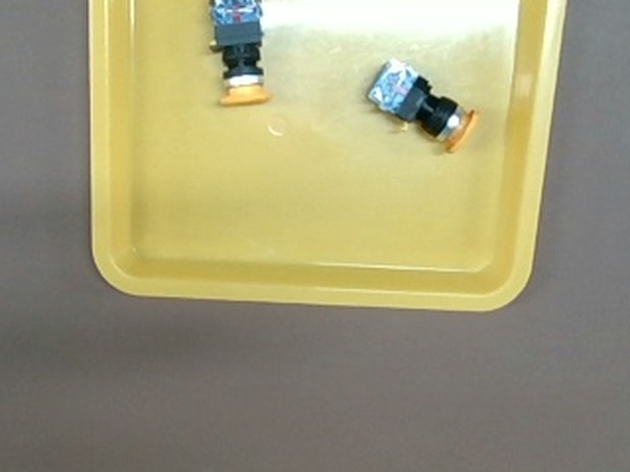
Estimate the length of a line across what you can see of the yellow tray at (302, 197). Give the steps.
Actual span ~ 32.9 cm
Edges: (91, 108), (547, 128)
Span in the image = sqrt((547 - 91)**2 + (128 - 108)**2) = 456 px
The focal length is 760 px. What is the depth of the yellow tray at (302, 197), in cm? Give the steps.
Distance = focal length * actual span / span in the image = 760 * 32.9 / 456 = 54.8 cm
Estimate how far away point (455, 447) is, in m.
0.635
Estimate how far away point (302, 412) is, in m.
0.631
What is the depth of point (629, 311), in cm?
60.2
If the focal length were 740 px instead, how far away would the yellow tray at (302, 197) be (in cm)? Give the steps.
Distance = focal length * actual span / span in the image = 740 * 32.9 / 456 = 53.4 cm
